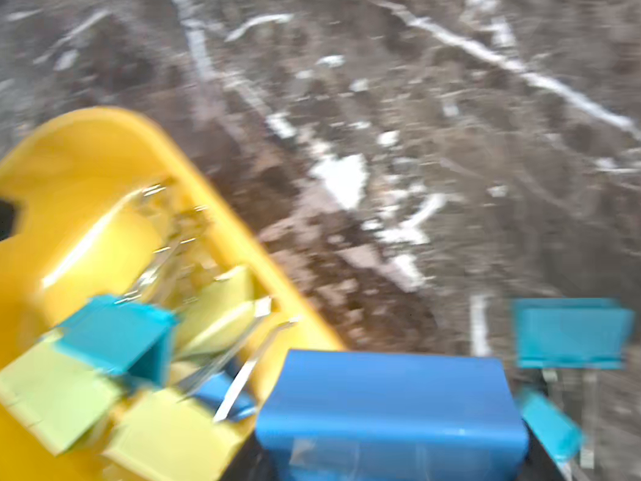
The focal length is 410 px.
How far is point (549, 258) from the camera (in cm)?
23.0
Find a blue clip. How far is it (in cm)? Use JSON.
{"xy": [119, 338], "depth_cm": 19.4}
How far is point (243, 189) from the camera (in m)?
0.252
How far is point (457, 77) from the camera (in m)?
0.253
